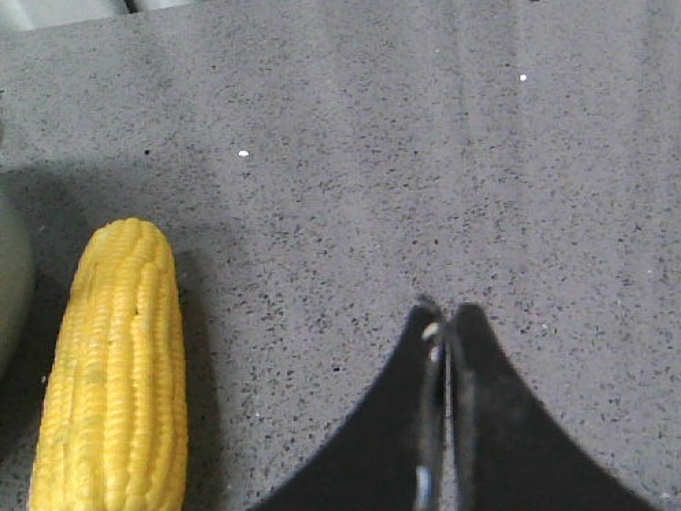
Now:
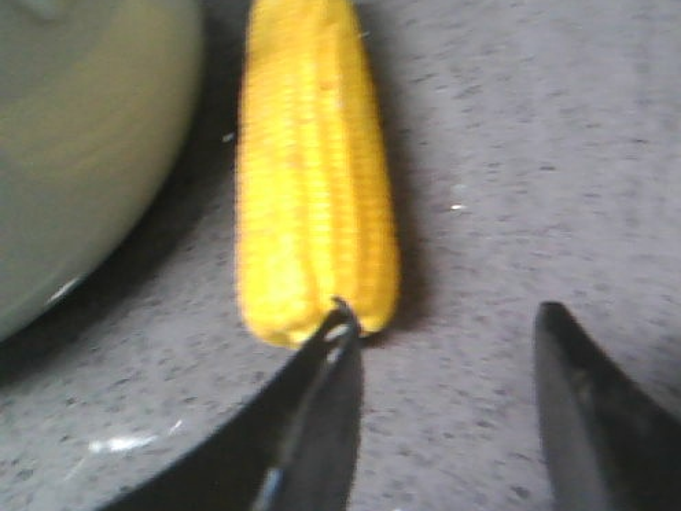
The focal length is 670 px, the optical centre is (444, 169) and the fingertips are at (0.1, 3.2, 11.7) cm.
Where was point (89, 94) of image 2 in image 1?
out of view
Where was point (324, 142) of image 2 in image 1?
[126, 358]
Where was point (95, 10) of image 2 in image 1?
out of view
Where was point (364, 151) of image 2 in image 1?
[164, 365]
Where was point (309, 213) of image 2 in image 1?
[102, 421]
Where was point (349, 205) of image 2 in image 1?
[142, 410]
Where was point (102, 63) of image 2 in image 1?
out of view
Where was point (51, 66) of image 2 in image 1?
out of view
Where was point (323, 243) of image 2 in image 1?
[112, 445]
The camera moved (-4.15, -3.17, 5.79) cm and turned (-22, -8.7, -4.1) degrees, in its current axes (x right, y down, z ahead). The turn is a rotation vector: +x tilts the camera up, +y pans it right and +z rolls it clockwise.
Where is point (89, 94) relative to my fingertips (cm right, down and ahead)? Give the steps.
Match in image 1: out of view, so can't triangulate
Estimated depth ~ 22.0 cm
Right of the camera ~ -11.5 cm
Down from the camera ~ -2.5 cm
Offset = (right, down, depth) - fingertips = (-11.5, -2.5, 22.0) - (0.1, 3.2, 11.7) = (-11.6, -5.7, 10.3) cm
Between the fingers? no
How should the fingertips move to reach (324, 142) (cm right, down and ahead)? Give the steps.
Match in image 1: (126, 358)
Lens distortion: small
Corrected for the turn = (126, 358) rotated by (22, 8.7, 4.1) degrees = (248, 75)
Parallax in x = 248 - 324 = -76 px
Pixels from centre = 248 - 444 = -196 px
Depth = (focal length * move right - pixels from centre * move ahead) / parallax = (670 * (-4.15) - (-196) * 5.79) / (-76) = (-2780.5 - (-1134.84)) / (-76) = -1645.66 / (-76) = 21.7 cm
Right of the camera = (x - centre x) * depth / focal length = (324 - 444) * 21.7 / 670 = -3.9 cm
Down from the camera = (y - centre y) * depth / focal length = (142 - 169) * 21.7 / 670 = -0.9 cm
Offset = (right, down, depth) - fingertips = (-3.9, -0.9, 21.7) - (0.1, 3.2, 11.7) = (-4.0, -4.1, 10.0) cm
Between the fingers? no
